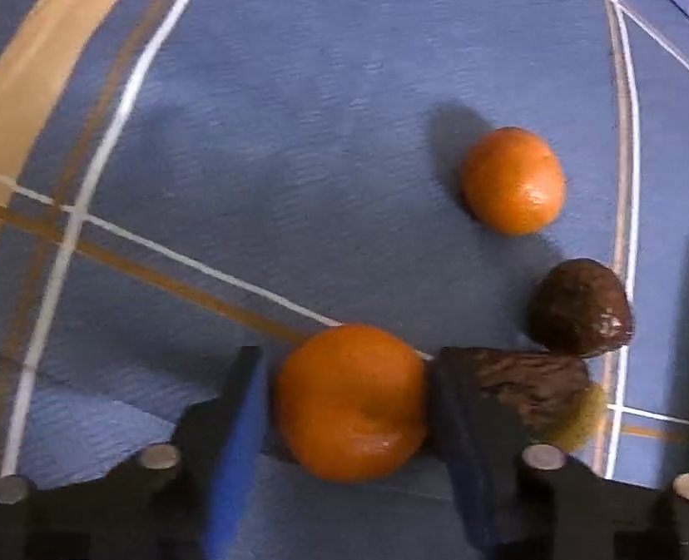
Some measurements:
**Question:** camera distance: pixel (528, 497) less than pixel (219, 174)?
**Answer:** Yep

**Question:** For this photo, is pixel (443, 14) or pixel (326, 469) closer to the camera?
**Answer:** Pixel (326, 469)

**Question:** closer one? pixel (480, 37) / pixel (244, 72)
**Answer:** Pixel (244, 72)

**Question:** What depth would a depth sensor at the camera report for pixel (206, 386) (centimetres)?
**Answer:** About 13 centimetres

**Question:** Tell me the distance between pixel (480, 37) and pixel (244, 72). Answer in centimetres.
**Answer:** About 10 centimetres

